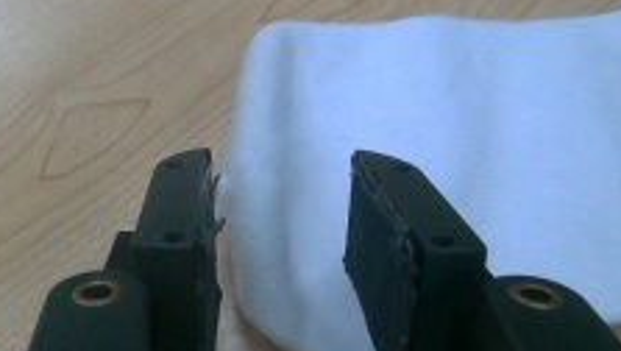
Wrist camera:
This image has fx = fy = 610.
I need to know if point [380, 29] is closer than 9cm to the camera.
no
How much is the distance from point [519, 132] to point [388, 196]? (in cm)
7.0cm
I want to know how far point [148, 263] is from the camera. (in cm)
7.7cm
Measure how far point [499, 221] and point [416, 149] are from each other. (in cm)
2.5cm
